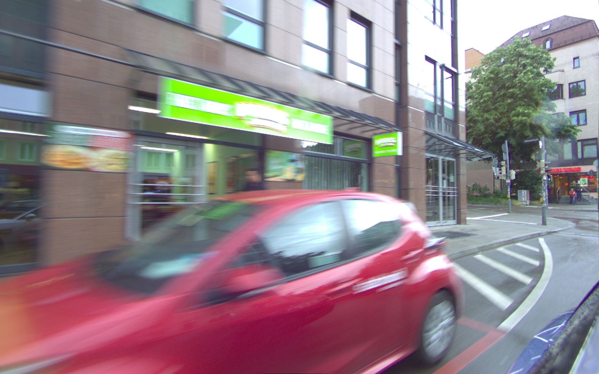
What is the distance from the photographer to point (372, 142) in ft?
29.1

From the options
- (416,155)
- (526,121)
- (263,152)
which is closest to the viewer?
(263,152)

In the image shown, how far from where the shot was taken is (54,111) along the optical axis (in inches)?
172

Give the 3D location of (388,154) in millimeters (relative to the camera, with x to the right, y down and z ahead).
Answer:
(2524, -750, 8384)

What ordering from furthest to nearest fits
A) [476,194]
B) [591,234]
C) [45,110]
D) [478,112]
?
[476,194] > [478,112] > [591,234] > [45,110]

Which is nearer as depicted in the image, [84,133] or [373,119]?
[84,133]

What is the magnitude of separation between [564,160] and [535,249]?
123 feet

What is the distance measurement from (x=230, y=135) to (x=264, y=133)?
2.83 metres

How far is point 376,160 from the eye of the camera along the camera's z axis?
8813 millimetres

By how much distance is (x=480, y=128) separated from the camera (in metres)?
28.6

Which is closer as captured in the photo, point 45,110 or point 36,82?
point 45,110

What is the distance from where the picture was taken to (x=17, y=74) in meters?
4.41

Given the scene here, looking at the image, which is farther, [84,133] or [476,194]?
[476,194]

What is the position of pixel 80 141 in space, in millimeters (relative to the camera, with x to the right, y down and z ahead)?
(-3175, -601, 4580)

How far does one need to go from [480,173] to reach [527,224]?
30669 mm

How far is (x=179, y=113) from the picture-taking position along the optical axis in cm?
486

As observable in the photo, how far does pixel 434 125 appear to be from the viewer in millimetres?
11126

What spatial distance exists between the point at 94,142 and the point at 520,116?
103ft

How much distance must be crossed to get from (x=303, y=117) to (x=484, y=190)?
110ft

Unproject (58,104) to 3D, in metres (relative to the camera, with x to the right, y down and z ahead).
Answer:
(-3.35, -1.07, 4.38)

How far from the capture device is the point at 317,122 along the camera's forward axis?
6565 millimetres

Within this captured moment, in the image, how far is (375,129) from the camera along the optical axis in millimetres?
8760

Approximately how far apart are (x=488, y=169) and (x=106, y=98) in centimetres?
4397
